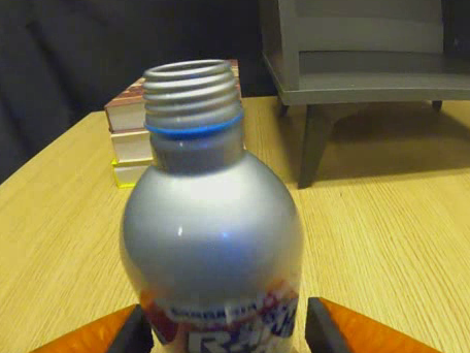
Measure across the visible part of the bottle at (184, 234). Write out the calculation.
Actual size: about 5.7 cm
Edges: (121, 234), (301, 234)
Size in pixels = 301 - 121 = 180 px
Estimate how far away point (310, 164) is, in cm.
41.9
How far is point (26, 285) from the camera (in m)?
0.29
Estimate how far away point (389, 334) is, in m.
0.10
